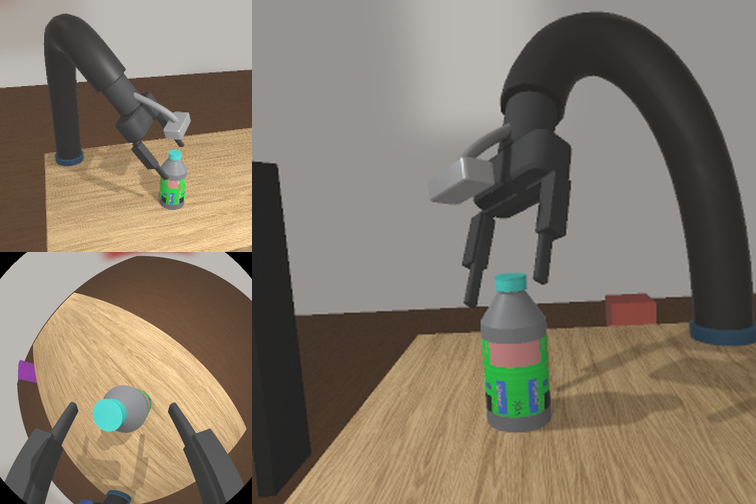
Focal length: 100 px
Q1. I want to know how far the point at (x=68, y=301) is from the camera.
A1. Depth: 447 mm.

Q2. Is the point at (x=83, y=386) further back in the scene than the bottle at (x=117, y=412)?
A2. Yes.

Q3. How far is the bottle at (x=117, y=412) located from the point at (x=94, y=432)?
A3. Estimated: 210 mm.

